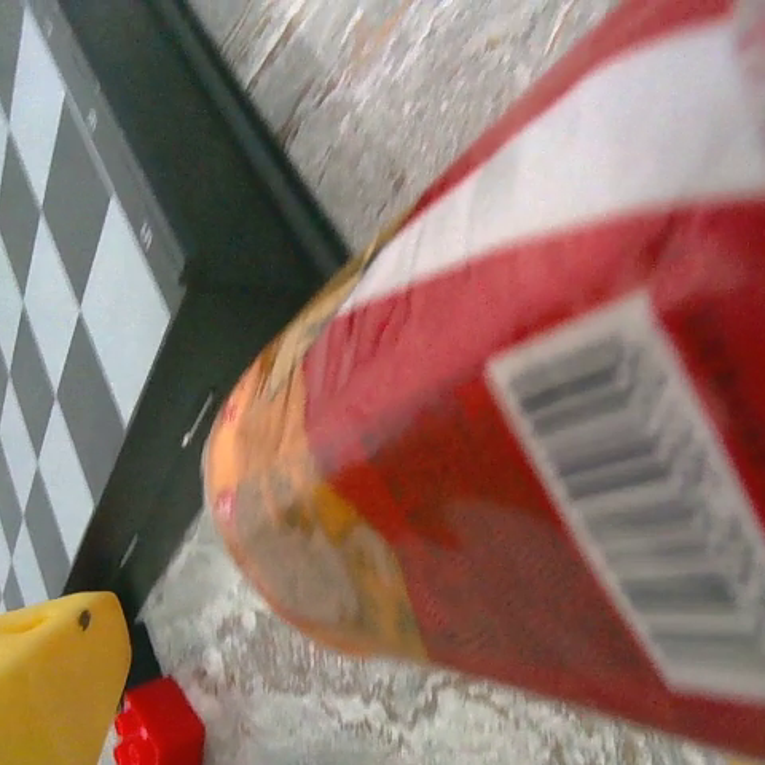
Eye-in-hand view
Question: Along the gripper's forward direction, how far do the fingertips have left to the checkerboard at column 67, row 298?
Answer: about 10.1 cm

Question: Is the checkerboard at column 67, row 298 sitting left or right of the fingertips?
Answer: left

